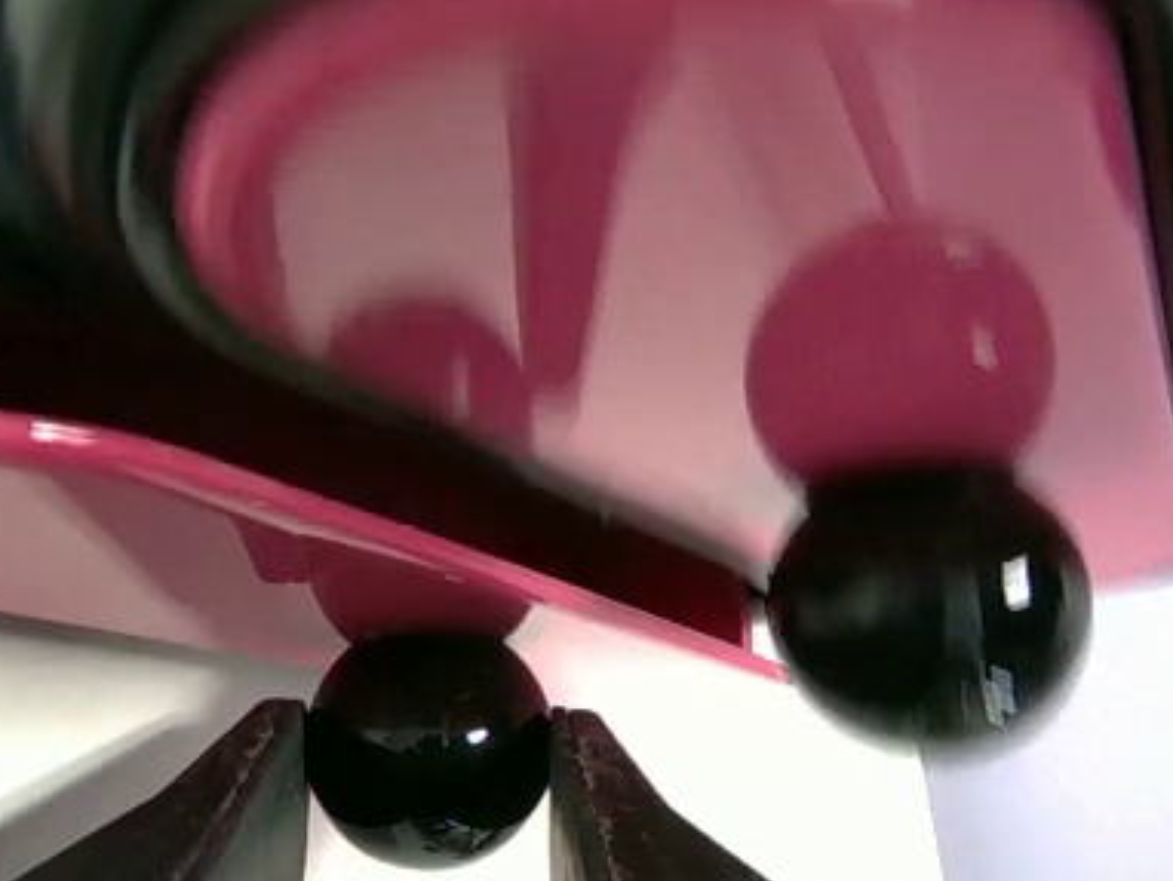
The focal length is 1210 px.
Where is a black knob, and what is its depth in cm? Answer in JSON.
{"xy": [428, 725], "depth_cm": 14.0}
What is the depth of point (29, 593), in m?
0.121
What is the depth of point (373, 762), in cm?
14.0
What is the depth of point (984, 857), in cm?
57.8
